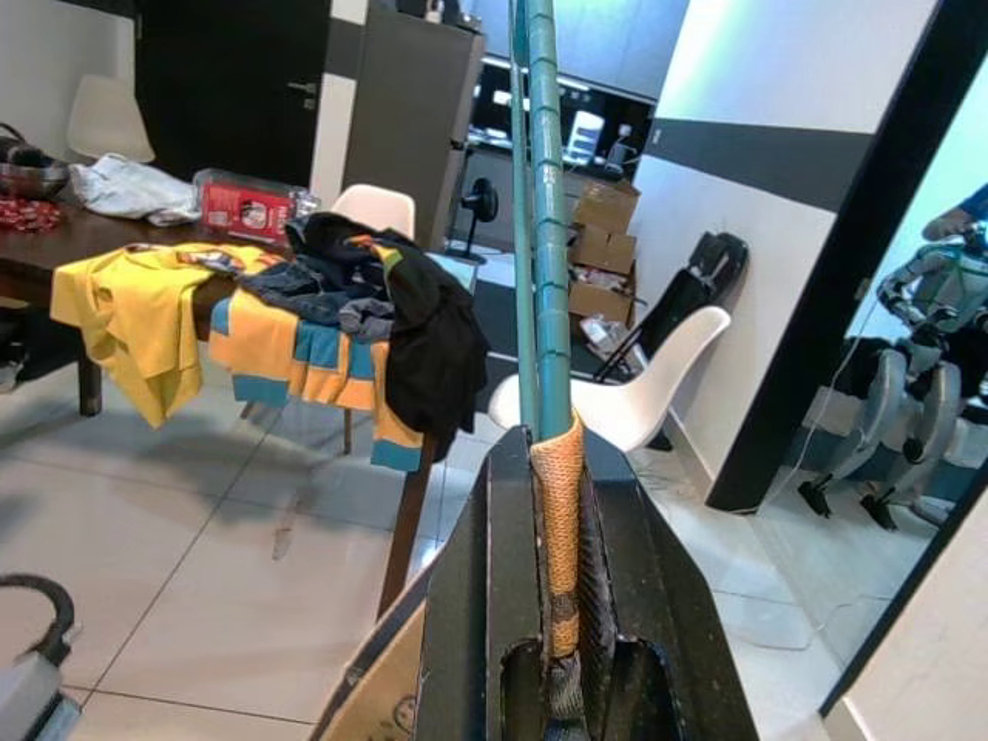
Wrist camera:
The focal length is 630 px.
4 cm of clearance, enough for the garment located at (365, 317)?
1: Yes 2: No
2
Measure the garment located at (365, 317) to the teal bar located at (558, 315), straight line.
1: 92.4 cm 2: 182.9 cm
1
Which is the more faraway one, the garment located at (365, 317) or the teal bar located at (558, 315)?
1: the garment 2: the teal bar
1
